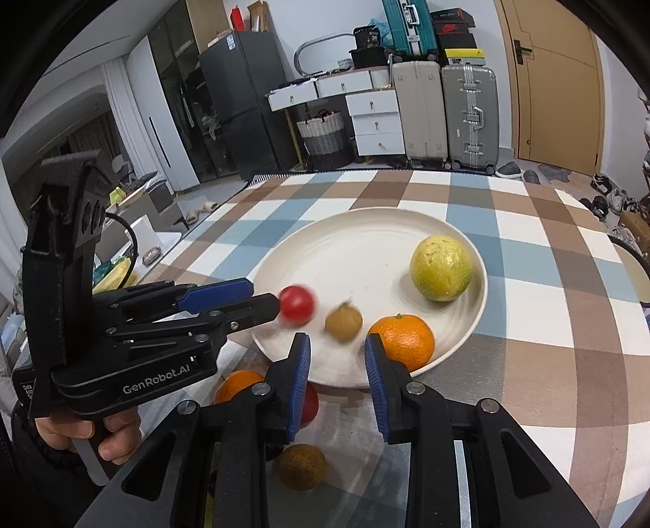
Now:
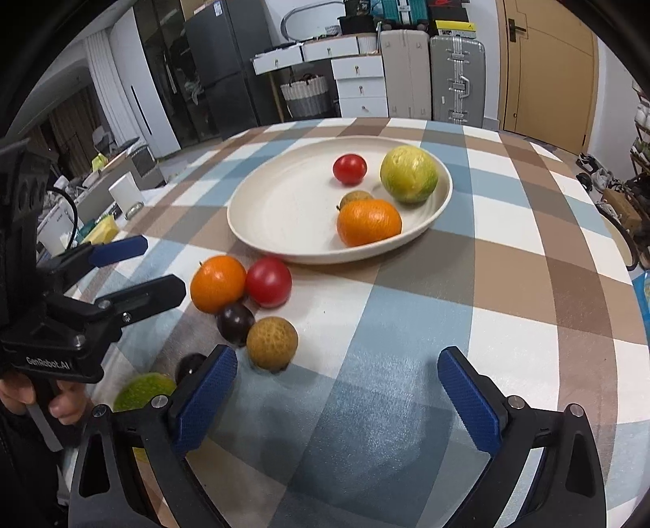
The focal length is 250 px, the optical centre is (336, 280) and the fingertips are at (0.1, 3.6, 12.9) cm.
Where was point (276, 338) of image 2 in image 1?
[306, 472]
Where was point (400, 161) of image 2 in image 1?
[434, 262]
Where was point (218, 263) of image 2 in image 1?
[242, 379]
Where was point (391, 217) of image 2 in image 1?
[424, 343]
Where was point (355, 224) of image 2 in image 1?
[386, 353]
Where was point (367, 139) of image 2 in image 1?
[390, 211]
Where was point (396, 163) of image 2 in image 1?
[429, 264]
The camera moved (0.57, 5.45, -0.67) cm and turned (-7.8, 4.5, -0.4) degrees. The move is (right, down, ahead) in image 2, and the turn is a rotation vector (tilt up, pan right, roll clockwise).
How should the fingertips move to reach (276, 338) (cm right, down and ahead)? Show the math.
Same point in image 1: (306, 472)
Lens distortion: too large to triangulate
Depth by eye ≈ 11.7 cm
Right of the camera ≈ -2.9 cm
Down from the camera ≈ 2.9 cm
From the fingertips = (right, down, depth) − fingertips = (-2.9, 2.9, 11.7) − (0.1, 3.6, 12.9) = (-3.0, -0.7, -1.2) cm
Would the fingertips close on that exact spot? maybe
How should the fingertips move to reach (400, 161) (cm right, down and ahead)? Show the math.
Same point in image 1: (434, 262)
Lens distortion: too large to triangulate
Depth by eye ≈ 17.0 cm
Right of the camera ≈ 4.9 cm
Down from the camera ≈ -9.0 cm
From the fingertips = (right, down, depth) − fingertips = (4.9, -9.0, 17.0) − (0.1, 3.6, 12.9) = (4.8, -12.6, 4.1) cm
Would the fingertips close on that exact spot? no
